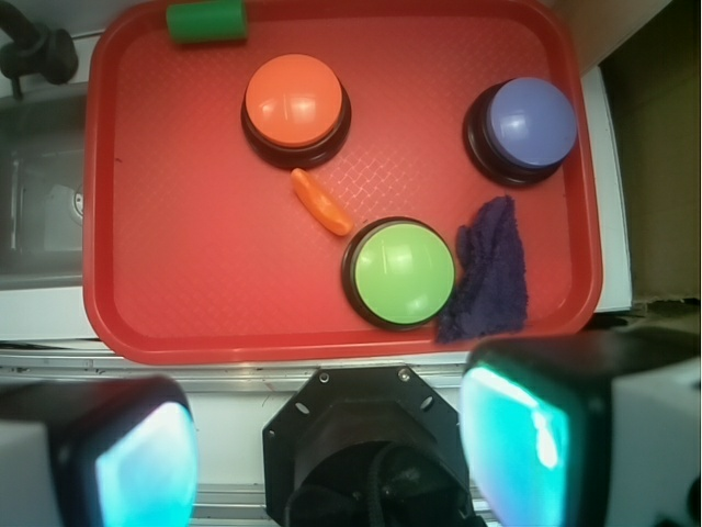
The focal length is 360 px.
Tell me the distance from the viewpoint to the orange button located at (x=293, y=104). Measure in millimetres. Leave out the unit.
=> 254
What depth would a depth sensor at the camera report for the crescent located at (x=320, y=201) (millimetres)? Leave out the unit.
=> 264
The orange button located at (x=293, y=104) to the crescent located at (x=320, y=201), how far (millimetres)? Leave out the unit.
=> 71
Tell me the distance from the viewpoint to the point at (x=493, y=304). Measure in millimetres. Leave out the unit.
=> 261
